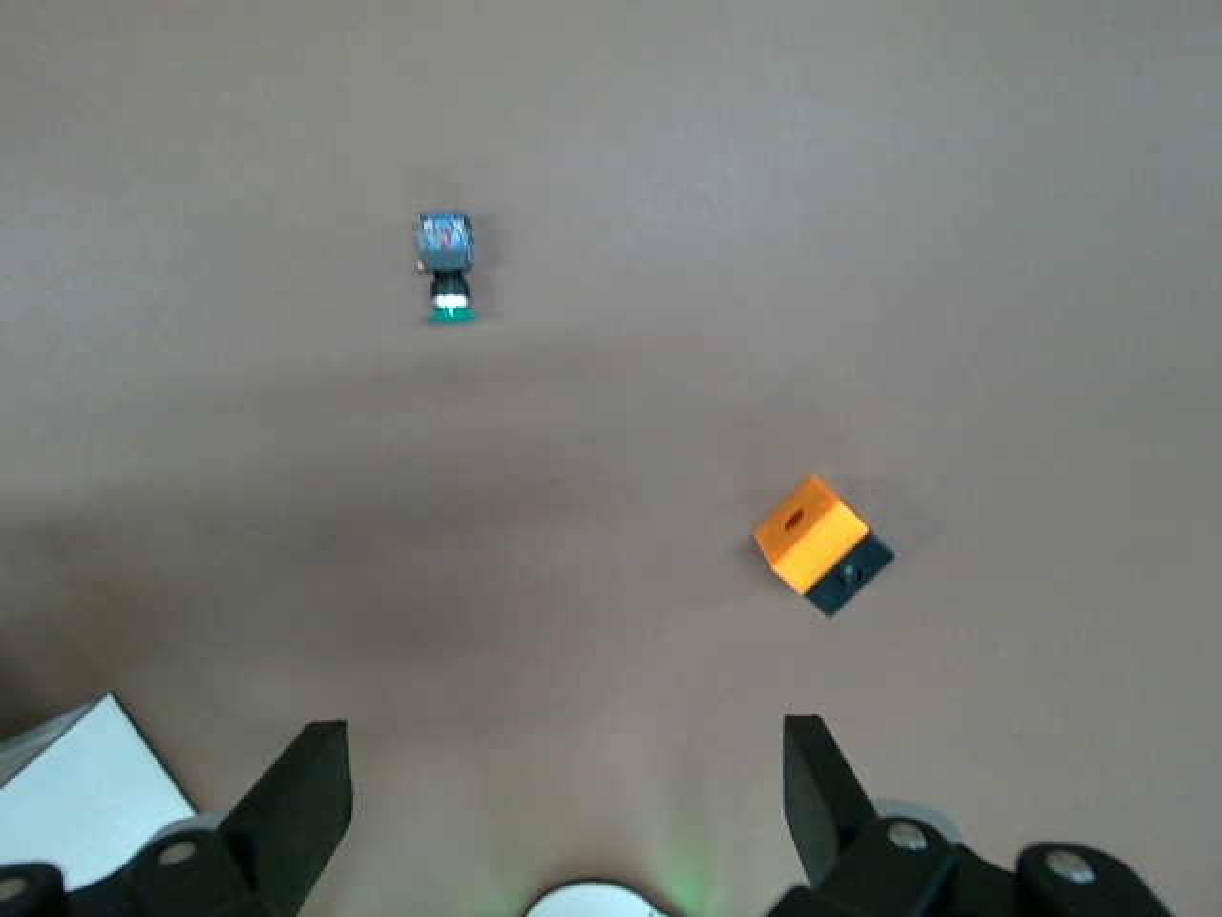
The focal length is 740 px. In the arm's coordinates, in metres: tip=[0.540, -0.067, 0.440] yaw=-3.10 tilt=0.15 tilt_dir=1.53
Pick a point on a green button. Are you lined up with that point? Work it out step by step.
Green button: pixel (447, 266)
Spot straight below the gripper: (602, 391)
Error right in the picture ~ -0.112 m
Error up in the picture ~ 0.100 m
Picture right, in the arm's axes = (cos(yaw), sin(yaw)) = (cos(-3.10), sin(-3.10)) = (-0.999, -0.042)
Picture up, in the arm's axes = (-sin(yaw), cos(yaw)) = (0.042, -0.999)
Move = error right * picture right + error up * picture up = -0.112 * (-0.999, -0.042) + 0.100 * (0.042, -0.999) = (0.116, -0.095) m
Target = tip + move = (0.540, -0.067) + (0.116, -0.095) = (0.656, -0.162) m
Distance to move = sqrt(0.116**2 + (-0.095)**2) = 0.150 m
Lined up (within 0.02 m)? 0.150 >= 0.02, so no
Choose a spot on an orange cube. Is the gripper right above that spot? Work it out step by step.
Orange cube: pixel (820, 545)
Spot straight below the gripper: (602, 391)
Error right in the picture ~ 0.163 m
Error up in the picture ~ -0.106 m
Picture right, in the arm's axes = (cos(yaw), sin(yaw)) = (cos(-3.10), sin(-3.10)) = (-0.999, -0.042)
Picture up, in the arm's axes = (-sin(yaw), cos(yaw)) = (0.042, -0.999)
Move = error right * picture right + error up * picture up = 0.163 * (-0.999, -0.042) + (-0.106) * (0.042, -0.999) = (-0.167, 0.099) m
Target = tip + move = (0.540, -0.067) + (-0.167, 0.099) = (0.373, 0.032) m
Distance to move = sqrt((-0.167)**2 + 0.099**2) = 0.194 m
Lined up (within 0.02 m)? 0.194 >= 0.02, so no
